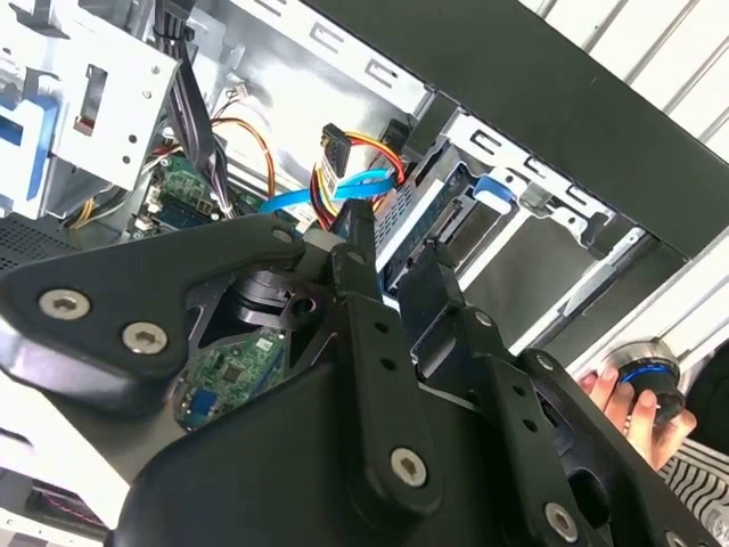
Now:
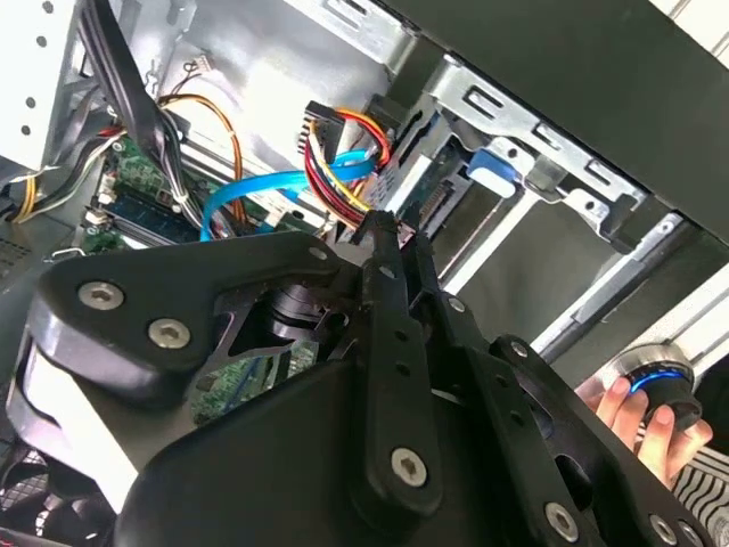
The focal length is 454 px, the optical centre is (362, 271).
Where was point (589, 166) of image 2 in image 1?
[569, 191]
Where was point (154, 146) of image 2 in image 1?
[207, 166]
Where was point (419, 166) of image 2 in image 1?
[434, 188]
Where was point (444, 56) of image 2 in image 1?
[457, 108]
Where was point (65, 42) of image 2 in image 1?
[164, 93]
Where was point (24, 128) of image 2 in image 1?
[125, 158]
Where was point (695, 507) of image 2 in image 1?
[689, 500]
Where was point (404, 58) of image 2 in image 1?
[426, 109]
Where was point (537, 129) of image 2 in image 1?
[527, 162]
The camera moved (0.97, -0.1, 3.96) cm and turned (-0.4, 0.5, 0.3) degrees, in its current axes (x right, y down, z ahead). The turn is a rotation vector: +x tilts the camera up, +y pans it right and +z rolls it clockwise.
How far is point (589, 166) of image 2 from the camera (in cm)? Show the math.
In image 1: (569, 191)
Lens distortion: small
Without the rotation = (569, 191) rotated by (0.4, -0.5, -0.3) degrees = (564, 187)
Disparity in x = 564 - 589 = -25 px
Pixels from centre = 564 - 362 = 202 px
Depth = (focal length × move right - pixels from centre × move ahead) / disparity = (454 × 0.97 - 202 × 3.96) / (-25) = (440.38 - 799.92) / (-25) = -359.54 / (-25) = 14.4 cm
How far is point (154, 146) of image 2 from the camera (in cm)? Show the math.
In image 1: (207, 166)
Lens distortion: small
Without the rotation = (207, 166) rotated by (0.4, -0.5, -0.3) degrees = (202, 163)
Disparity in x = 202 - 154 = 48 px
Pixels from centre = 202 - 362 = -160 px
Depth = (focal length × move right - pixels from centre × move ahead) / disparity = (454 × 0.97 - (-160) × 3.96) / 48 = (440.38 - (-633.6)) / 48 = 1073.98 / 48 = 22.4 cm
